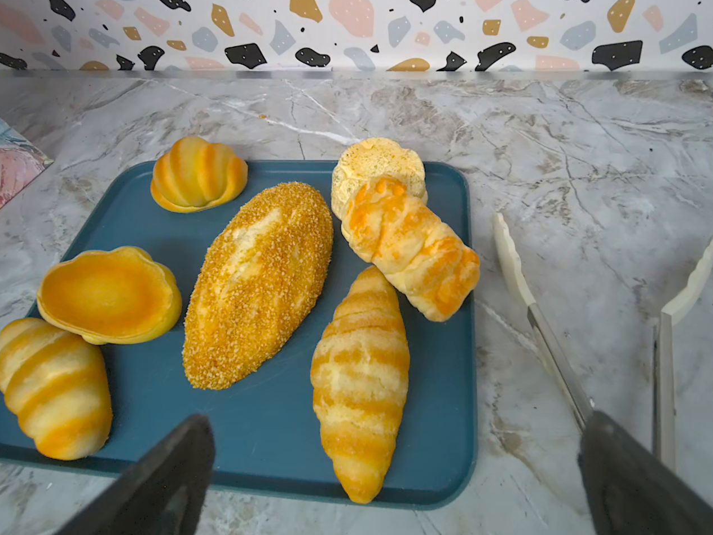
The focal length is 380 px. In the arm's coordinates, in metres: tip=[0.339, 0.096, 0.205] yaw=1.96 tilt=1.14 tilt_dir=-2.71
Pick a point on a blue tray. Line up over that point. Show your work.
Blue tray: pixel (271, 457)
Where the gripper would land: (423, 493)
Offset right in the picture ≈ -0.103 m
Offset up in the picture ≈ 0.022 m
Picture right, in the arm's axes = (cos(yaw), sin(yaw)) = (cos(1.96), sin(1.96)) = (-0.379, 0.925)
Picture up, in the arm's axes = (-sin(yaw), cos(yaw)) = (-0.925, -0.379)
Move = offset right × picture right + offset up × picture up = -0.103 × (-0.379, 0.925) + 0.022 × (-0.925, -0.379) = (0.019, -0.104) m
Goal = tip + move = (0.339, 0.096) + (0.019, -0.104) = (0.358, -0.008) m
Distance to move = √(0.019² + (-0.104)²) = 0.106 m
Already lined up (within 0.02 m)? 0.106 ≥ 0.02, so no
